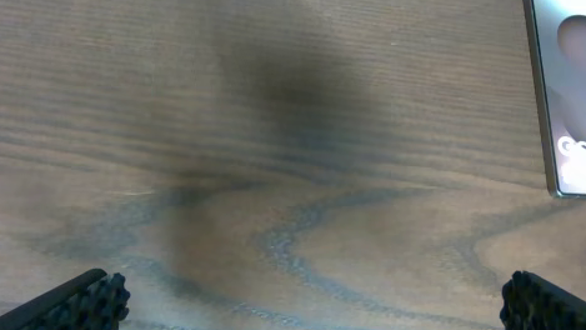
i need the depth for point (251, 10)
10.4 inches
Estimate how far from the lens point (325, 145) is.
9.7 inches
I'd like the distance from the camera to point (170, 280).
8.7 inches
